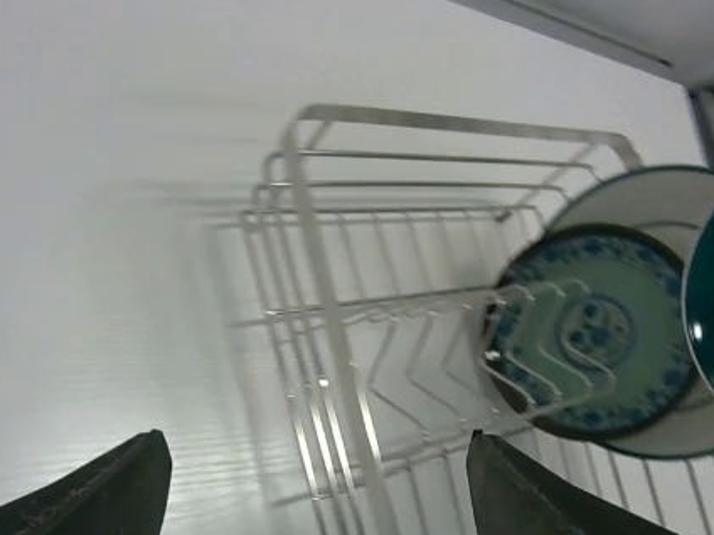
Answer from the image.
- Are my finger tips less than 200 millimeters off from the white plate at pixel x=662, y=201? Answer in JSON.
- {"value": false}
